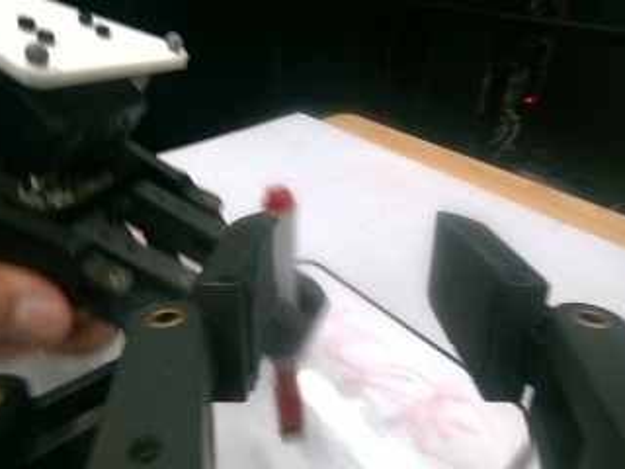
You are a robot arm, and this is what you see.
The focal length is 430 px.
distance from the board at (395,397) to point (604,200) is roughly 169.9 cm
distance from point (40,360) to point (426,374) is roughly 24.3 cm
distance from point (403,348) to point (106,266) is roughly 19.4 cm
